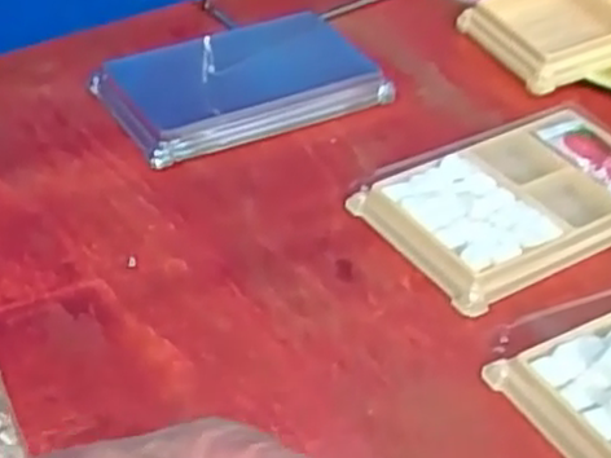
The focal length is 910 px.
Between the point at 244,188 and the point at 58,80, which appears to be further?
the point at 58,80

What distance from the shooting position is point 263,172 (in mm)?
429

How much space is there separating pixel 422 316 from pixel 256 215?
86 mm

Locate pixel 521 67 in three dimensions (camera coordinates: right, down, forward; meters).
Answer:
(0.117, -0.088, 0.519)

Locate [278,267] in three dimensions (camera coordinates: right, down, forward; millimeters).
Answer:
(-11, 16, 381)

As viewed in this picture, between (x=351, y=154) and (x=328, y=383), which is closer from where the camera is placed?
(x=328, y=383)

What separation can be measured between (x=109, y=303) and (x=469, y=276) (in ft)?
0.48

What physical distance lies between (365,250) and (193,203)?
0.08m

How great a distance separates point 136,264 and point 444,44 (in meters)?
0.27

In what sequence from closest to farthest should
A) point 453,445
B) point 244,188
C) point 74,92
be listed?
point 453,445, point 244,188, point 74,92

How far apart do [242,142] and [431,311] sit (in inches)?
5.23

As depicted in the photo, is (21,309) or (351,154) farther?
(351,154)

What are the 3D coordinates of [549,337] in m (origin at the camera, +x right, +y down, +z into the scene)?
(0.091, 0.041, 0.353)

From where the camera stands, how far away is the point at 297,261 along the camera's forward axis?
1.261 ft

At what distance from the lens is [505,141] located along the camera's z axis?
0.45 m

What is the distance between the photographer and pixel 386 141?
46.8 centimetres

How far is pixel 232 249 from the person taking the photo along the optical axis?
38.4cm

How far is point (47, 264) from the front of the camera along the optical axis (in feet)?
1.19

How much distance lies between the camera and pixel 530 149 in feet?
1.49

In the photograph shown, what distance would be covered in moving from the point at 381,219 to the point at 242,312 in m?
0.09

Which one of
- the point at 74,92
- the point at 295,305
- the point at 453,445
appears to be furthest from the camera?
the point at 74,92

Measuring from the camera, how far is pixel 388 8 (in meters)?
0.57

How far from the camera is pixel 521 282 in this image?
0.39m
